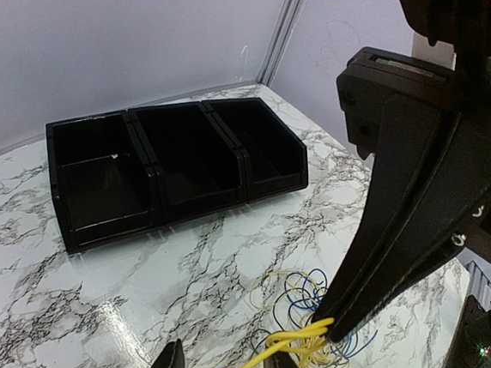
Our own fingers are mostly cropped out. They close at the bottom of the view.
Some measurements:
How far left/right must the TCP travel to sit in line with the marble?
left: 19.3 centimetres

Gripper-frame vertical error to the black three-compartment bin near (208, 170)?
down: 5.4 centimetres

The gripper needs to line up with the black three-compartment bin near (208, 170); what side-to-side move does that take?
left: 2.4 centimetres

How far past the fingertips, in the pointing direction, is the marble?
approximately 11.5 centimetres

